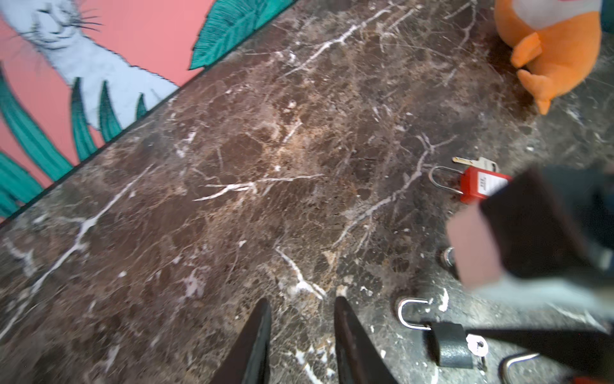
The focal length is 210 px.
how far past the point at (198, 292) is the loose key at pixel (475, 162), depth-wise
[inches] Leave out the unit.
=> 1.9
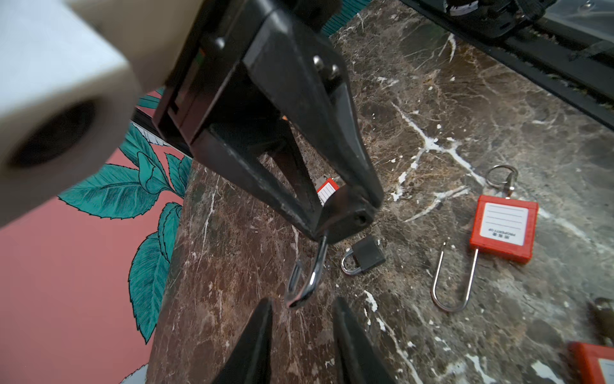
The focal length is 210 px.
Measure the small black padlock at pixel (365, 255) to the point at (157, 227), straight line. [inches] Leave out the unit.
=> 22.8
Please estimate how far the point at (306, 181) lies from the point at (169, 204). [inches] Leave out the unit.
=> 25.9
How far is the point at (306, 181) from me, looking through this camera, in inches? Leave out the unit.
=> 5.2
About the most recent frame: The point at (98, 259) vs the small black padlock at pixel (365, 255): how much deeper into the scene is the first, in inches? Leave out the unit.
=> 8.4
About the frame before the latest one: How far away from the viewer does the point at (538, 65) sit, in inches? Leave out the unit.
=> 12.5
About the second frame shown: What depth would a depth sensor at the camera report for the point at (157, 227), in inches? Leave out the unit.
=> 23.3
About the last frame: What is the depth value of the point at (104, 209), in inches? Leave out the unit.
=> 20.0
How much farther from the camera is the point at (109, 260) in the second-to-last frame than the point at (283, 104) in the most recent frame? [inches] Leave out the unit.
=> 6.7
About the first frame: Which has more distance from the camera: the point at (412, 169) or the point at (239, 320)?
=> point at (412, 169)
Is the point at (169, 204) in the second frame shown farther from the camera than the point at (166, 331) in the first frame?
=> Yes.
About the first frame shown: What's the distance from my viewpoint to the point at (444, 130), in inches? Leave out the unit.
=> 12.0
